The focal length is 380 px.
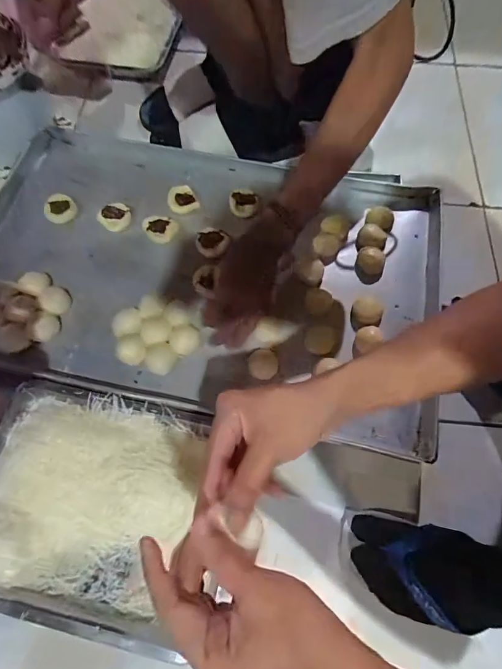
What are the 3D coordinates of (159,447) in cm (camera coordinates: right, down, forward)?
(-11.8, 14.6, 49.0)

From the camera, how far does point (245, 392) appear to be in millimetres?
305

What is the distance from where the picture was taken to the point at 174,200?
0.65 m

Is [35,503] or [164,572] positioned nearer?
[164,572]

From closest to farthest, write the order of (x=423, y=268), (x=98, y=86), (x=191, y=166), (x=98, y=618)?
1. (x=98, y=618)
2. (x=423, y=268)
3. (x=191, y=166)
4. (x=98, y=86)

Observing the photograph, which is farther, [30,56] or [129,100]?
[129,100]

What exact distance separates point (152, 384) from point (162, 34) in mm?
796

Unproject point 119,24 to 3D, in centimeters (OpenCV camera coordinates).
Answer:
(-30.0, -70.6, 86.9)

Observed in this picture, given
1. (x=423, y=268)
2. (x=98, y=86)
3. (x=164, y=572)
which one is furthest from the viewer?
(x=98, y=86)

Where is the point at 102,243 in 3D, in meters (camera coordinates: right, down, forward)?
(-0.241, -0.148, 0.618)

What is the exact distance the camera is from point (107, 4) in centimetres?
83.5

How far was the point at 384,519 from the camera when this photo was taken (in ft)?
1.55

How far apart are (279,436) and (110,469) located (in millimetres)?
283

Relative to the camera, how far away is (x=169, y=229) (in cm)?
61.9

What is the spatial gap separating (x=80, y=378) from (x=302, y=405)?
36.0 cm

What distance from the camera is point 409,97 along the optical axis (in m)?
0.78

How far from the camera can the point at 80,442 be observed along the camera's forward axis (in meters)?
0.49

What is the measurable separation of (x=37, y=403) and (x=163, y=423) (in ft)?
0.61

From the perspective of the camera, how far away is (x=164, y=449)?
1.610ft

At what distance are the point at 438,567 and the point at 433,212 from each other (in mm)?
516

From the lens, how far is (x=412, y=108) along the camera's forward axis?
2.606ft

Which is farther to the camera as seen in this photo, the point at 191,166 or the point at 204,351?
the point at 191,166

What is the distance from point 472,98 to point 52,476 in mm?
1080
